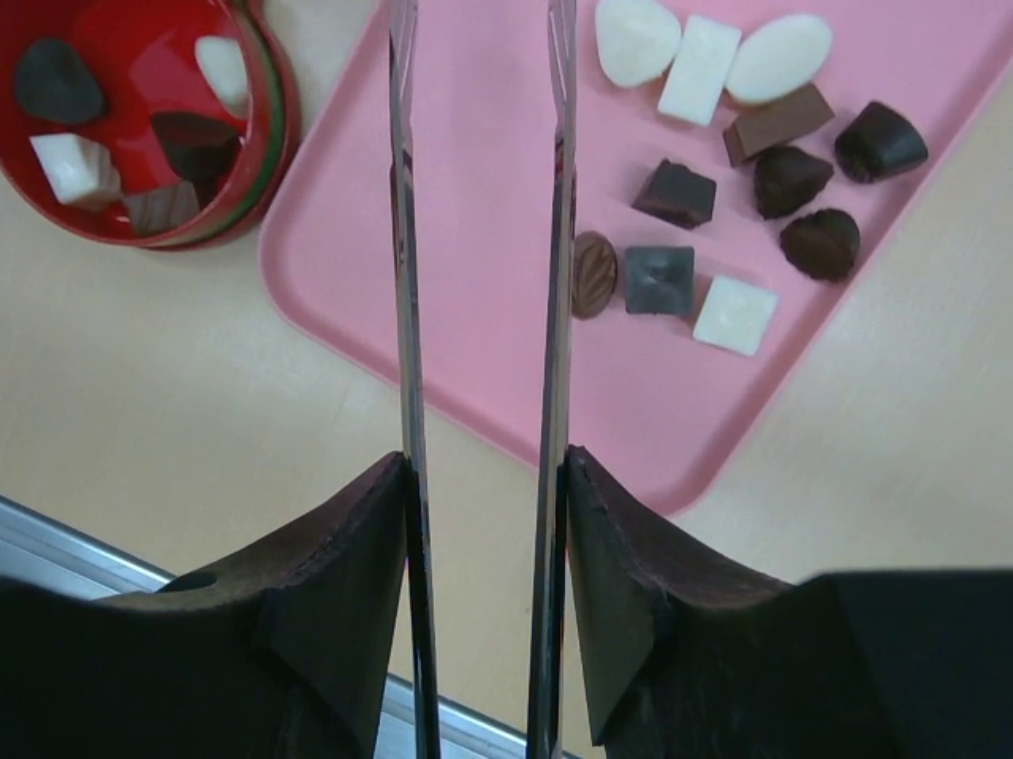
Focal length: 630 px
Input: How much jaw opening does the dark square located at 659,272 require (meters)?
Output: 0.026 meters
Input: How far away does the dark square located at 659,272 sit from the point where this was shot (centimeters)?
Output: 24.3 centimeters
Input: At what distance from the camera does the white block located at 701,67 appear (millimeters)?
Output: 230 millimeters
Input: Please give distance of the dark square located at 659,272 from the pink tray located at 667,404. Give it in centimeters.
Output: 5.9 centimeters
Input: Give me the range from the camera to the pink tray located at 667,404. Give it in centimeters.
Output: 27.0 centimeters
